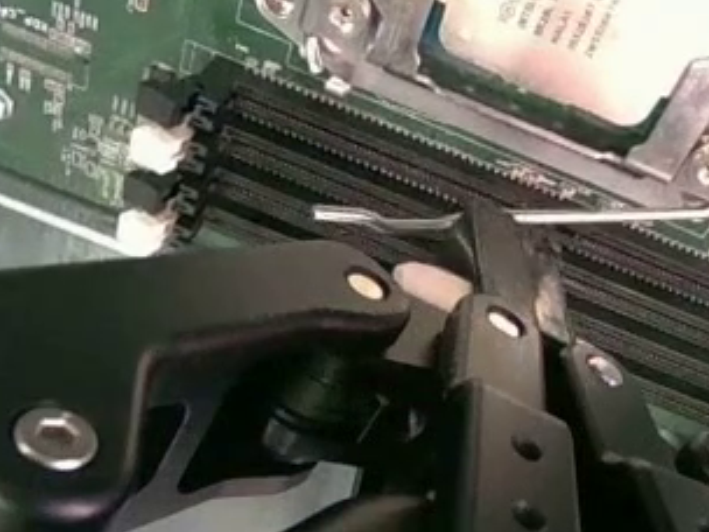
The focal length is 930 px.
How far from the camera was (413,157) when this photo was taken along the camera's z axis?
0.179 m

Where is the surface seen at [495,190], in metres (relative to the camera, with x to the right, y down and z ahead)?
(0.028, -0.015, 0.179)

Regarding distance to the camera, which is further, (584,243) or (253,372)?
(584,243)

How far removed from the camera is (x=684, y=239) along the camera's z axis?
178mm

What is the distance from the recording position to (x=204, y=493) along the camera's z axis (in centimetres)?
10.4

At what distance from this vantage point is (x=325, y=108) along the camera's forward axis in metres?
0.178

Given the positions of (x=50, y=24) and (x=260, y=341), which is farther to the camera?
(x=50, y=24)

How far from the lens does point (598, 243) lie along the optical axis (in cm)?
17.9

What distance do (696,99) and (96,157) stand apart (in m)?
0.123

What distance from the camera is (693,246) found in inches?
7.02

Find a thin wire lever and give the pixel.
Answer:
(647, 215)

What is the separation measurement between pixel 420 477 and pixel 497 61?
85 millimetres

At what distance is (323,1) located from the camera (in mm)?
162

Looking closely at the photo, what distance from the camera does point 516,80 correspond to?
6.20 inches

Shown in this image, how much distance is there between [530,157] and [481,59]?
2.5cm

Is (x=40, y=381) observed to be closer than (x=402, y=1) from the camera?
Yes

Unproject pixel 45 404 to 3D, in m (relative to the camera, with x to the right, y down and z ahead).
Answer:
(-0.024, 0.011, 0.074)

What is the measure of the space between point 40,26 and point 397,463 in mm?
125
